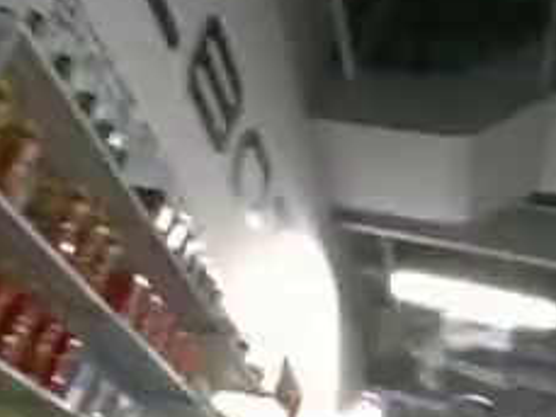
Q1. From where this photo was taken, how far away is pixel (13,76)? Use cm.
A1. 185.5 cm

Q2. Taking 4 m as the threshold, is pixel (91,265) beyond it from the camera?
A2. No

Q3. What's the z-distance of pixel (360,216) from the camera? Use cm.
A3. 627.7 cm

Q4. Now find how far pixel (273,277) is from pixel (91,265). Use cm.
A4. 291.8 cm

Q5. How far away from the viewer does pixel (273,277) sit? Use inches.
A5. 201.1 in

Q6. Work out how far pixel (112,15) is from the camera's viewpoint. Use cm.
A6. 280.7 cm

